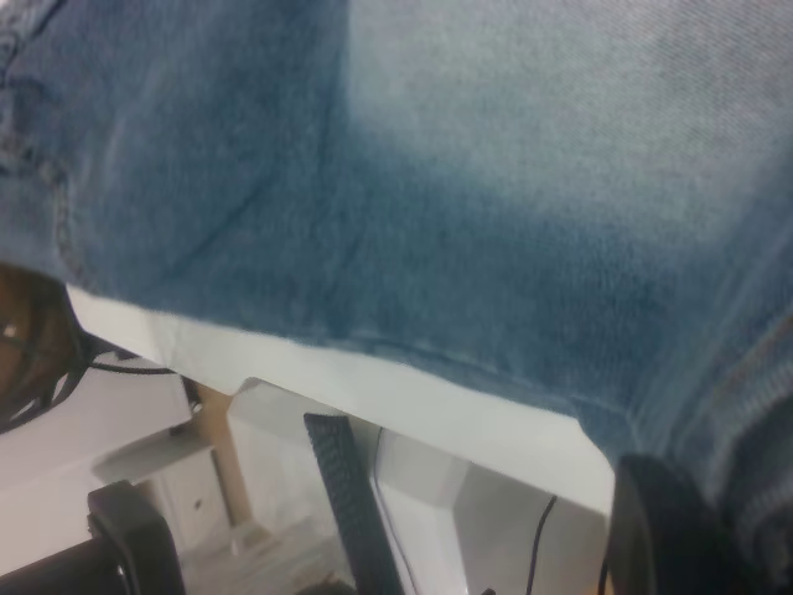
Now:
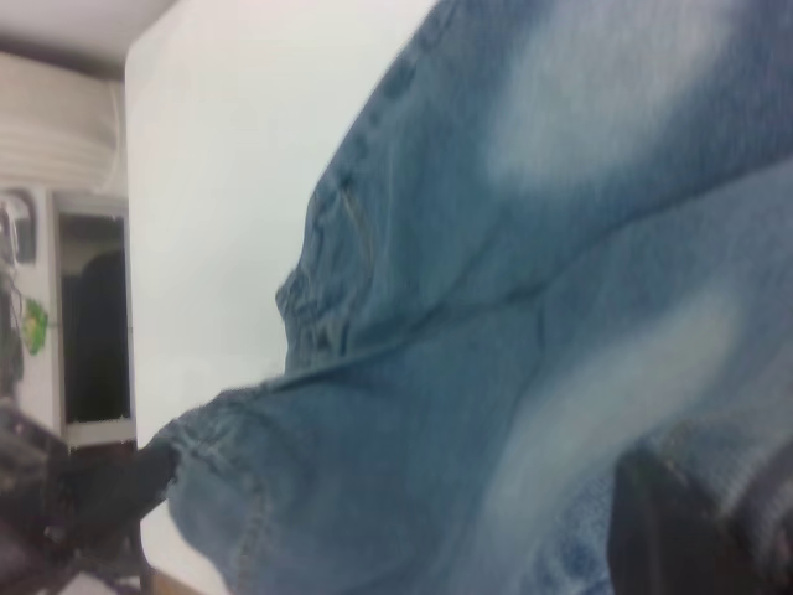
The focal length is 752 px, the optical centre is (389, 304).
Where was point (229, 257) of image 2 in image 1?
out of view
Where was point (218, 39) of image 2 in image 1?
out of view
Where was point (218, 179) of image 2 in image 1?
out of view
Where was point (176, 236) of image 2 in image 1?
out of view
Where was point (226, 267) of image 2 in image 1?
out of view
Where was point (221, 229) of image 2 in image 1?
out of view
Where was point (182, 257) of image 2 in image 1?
out of view
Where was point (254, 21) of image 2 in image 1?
out of view
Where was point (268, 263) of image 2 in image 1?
out of view
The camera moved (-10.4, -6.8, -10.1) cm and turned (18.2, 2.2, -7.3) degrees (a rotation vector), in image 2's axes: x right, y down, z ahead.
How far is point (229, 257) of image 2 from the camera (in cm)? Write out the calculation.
Same point in image 1: out of view, so can't triangulate
Depth ≈ 69.7 cm
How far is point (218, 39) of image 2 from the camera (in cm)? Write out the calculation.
Same point in image 1: out of view, so can't triangulate
Depth ≈ 71.2 cm
